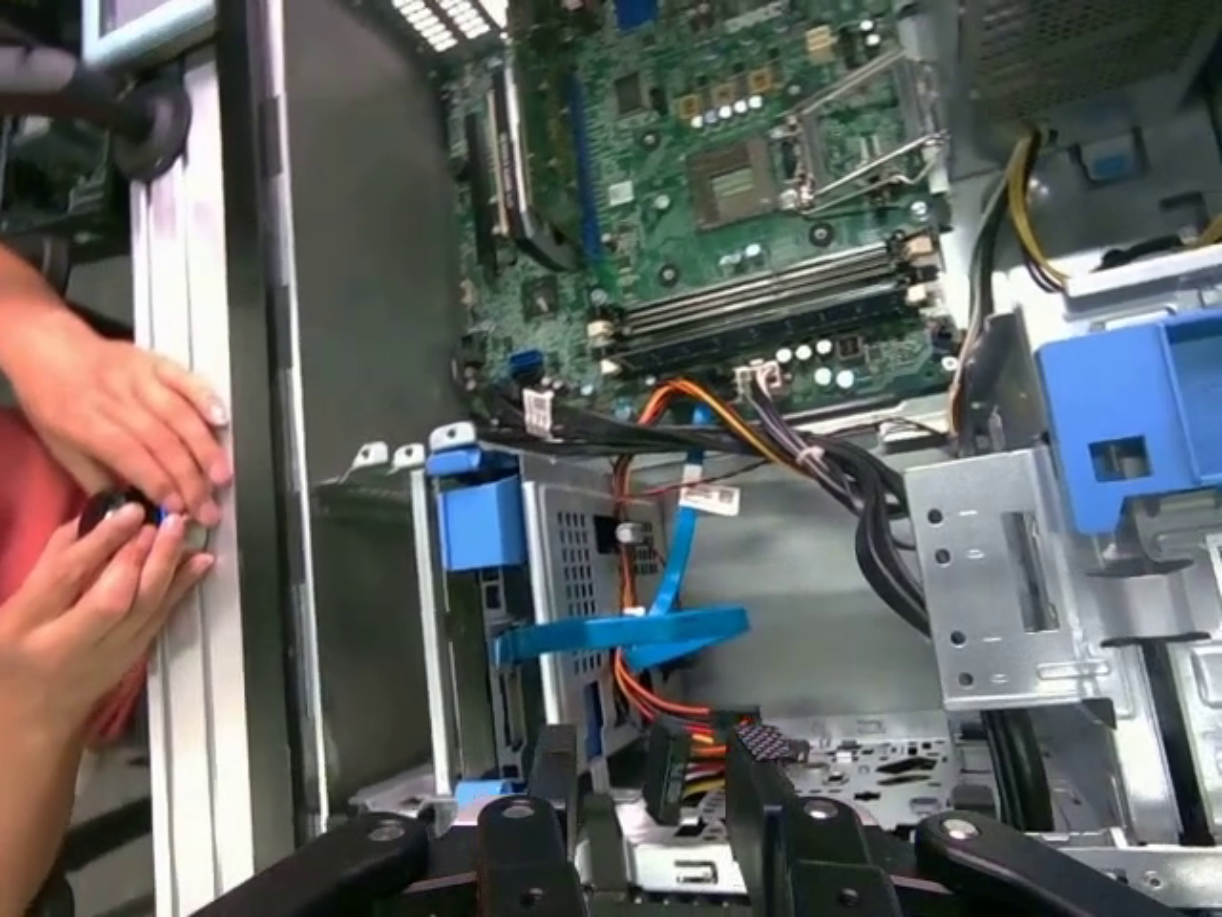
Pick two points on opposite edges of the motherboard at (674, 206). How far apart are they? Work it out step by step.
Actual size ≈ 25.9 cm
Endpoints: (457, 211), (940, 201)
Size in pixels = sqrt((940 - 457)^2 + (211 - 201)^2) = 483 px
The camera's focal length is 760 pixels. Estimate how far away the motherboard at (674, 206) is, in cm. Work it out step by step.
Depth = focal length * actual size / size in pixels = 760 * 25.9 / 483 = 40.8 cm
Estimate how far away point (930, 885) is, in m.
0.10
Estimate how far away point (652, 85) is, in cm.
39.8
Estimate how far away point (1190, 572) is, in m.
0.17
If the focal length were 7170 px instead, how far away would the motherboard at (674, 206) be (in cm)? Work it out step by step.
Depth = focal length * actual size / size in pixels = 7170 * 25.9 / 483 = 384.5 cm
